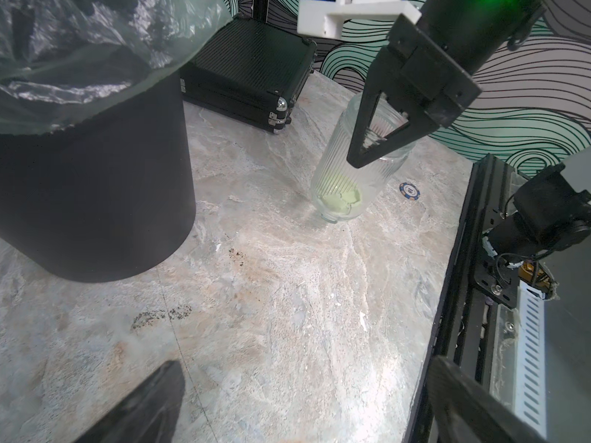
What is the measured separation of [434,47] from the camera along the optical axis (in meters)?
0.138

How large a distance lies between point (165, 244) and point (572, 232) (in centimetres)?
49.3

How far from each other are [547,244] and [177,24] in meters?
0.469

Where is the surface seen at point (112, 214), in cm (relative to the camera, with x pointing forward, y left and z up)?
(21.5, 15.2, 0.5)

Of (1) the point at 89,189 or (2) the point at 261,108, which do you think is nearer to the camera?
(1) the point at 89,189

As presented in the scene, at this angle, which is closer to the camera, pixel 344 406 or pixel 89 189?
pixel 89 189

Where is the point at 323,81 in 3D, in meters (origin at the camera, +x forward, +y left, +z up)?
(0.641, -0.072, 0.337)

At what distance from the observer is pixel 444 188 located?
0.500 m

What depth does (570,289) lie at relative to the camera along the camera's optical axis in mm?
403

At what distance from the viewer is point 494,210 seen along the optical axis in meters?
0.474

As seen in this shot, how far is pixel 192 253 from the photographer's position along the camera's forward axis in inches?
12.64

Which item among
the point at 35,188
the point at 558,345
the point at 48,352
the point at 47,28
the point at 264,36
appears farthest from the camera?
the point at 264,36

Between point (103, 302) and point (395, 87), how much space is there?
337mm

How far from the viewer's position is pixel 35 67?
108 millimetres

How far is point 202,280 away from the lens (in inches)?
11.96

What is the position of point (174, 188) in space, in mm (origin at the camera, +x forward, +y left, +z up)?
(260, 122, 31)

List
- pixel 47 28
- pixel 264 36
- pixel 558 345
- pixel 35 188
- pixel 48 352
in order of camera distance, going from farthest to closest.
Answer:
pixel 264 36
pixel 558 345
pixel 48 352
pixel 35 188
pixel 47 28

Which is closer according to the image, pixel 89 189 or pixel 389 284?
pixel 89 189

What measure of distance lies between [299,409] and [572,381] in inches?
14.84

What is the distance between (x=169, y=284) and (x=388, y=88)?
0.290 meters

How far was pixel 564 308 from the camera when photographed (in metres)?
0.379

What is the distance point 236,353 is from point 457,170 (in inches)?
22.23

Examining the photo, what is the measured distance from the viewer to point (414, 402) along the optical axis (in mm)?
270
